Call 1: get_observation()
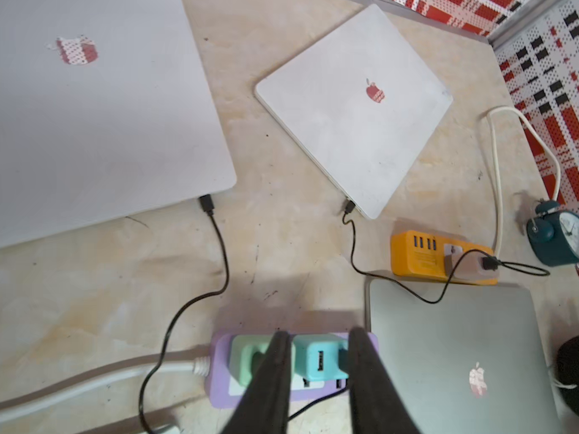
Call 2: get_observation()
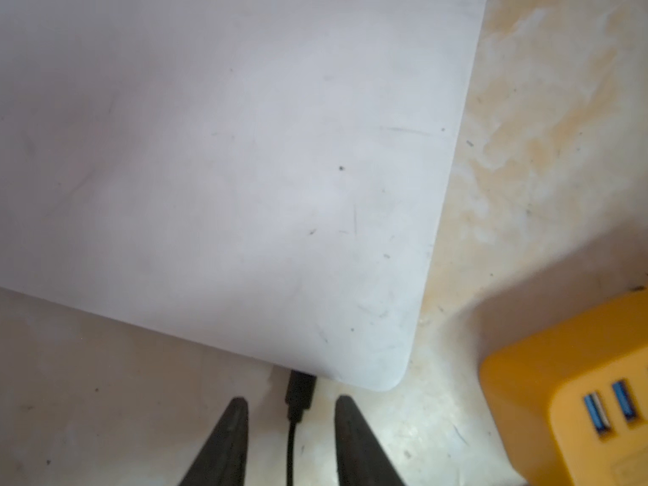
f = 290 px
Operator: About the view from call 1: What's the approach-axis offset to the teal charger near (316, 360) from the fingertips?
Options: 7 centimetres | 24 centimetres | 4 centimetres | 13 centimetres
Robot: 7 centimetres
